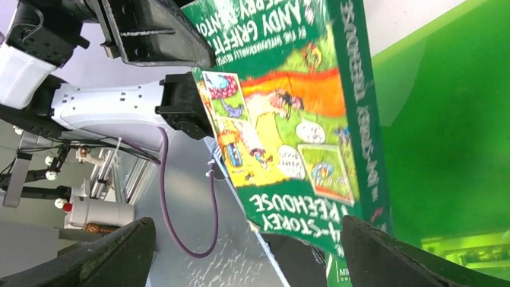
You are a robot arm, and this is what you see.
(1) How much lateral travel brings the tool tip in line with the book at (287, 93)?
Solution: Right 2.3 cm.
(2) Tell me whether the jaws would still fall short of the book at (287, 93) once pushed 4.7 cm along their axis.
Solution: Yes.
